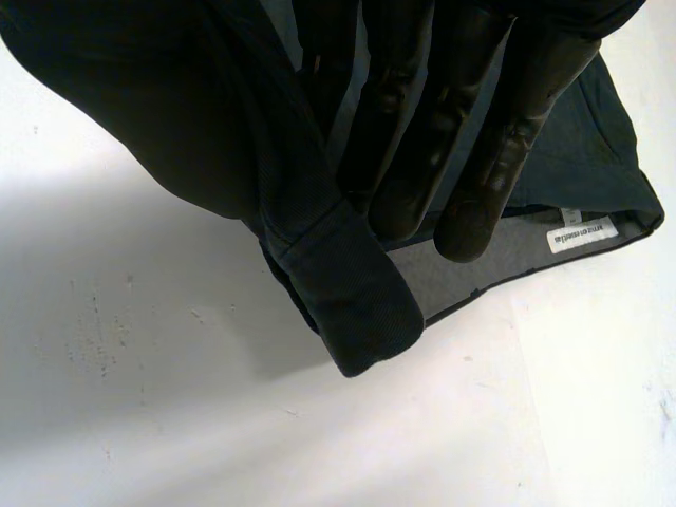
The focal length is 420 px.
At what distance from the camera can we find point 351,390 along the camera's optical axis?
0.209 metres

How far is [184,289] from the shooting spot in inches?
7.11

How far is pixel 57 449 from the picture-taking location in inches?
5.86

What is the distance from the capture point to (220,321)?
0.185 metres

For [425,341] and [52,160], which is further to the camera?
[425,341]

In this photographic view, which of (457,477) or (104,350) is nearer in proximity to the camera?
(104,350)

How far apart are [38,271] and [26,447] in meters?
0.062

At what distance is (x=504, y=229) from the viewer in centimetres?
28.7

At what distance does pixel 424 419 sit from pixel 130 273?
167 millimetres

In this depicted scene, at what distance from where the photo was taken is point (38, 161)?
0.163 metres

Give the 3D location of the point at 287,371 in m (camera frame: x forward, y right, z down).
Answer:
(0.195, -0.022, 0.057)

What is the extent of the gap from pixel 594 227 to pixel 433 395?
0.685 ft

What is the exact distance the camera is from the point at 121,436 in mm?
159

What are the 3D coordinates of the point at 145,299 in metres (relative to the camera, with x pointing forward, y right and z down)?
(0.172, -0.079, 0.021)

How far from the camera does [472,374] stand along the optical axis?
251 millimetres

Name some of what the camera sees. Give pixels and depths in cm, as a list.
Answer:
- white label (579,233): 32.4 cm

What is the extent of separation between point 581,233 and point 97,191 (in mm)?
331

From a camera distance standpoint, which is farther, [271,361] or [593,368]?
[593,368]
